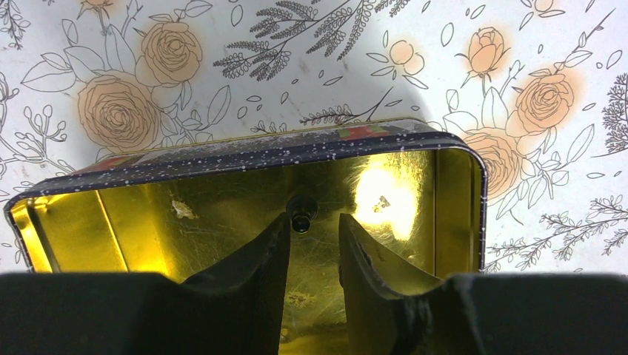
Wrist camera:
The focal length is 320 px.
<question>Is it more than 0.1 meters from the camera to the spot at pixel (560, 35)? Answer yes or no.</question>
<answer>yes</answer>
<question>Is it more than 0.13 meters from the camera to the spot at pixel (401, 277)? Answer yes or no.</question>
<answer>no</answer>
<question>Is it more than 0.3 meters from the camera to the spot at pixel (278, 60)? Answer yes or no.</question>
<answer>no</answer>
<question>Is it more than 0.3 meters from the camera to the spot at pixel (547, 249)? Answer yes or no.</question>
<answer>no</answer>
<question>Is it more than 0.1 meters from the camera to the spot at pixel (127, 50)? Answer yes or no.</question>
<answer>yes</answer>
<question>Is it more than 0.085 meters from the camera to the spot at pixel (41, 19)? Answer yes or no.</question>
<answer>yes</answer>
